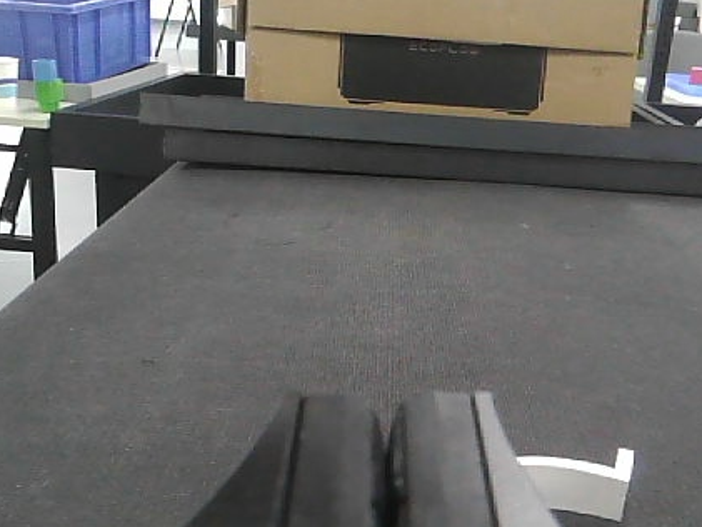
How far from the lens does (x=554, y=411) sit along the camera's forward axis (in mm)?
480

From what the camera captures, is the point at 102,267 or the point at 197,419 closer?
the point at 197,419

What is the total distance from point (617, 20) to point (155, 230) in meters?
0.572

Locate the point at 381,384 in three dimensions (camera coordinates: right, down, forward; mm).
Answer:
(18, 73, 500)

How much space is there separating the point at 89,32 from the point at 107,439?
130.1 cm

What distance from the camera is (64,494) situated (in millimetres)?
389

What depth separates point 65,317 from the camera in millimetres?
569

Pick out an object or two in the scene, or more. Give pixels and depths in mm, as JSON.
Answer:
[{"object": "blue bin", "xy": [32, 27], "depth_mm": 1508}, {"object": "large cardboard box", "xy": [444, 17], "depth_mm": 935}]

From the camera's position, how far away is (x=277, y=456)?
97 millimetres

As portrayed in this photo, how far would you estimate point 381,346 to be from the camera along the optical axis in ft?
1.804

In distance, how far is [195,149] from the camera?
0.964 m

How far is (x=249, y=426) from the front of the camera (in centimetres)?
44.9

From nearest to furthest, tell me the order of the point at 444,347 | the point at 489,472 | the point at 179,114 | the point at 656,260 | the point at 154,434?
the point at 489,472 < the point at 154,434 < the point at 444,347 < the point at 656,260 < the point at 179,114

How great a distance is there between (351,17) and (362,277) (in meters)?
0.404

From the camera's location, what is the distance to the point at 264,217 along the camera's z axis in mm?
799

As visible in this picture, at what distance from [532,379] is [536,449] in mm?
81

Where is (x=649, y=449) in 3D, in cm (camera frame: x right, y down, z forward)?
(15.9, 9.9, 44.4)

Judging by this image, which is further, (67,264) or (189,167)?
(189,167)
